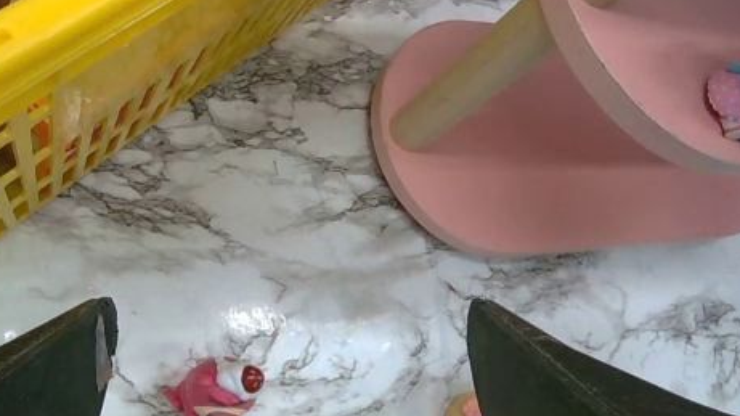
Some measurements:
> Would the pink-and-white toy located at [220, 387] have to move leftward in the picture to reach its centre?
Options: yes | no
no
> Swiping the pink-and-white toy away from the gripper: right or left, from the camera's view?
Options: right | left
left
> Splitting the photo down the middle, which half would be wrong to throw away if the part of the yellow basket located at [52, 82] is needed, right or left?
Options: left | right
left
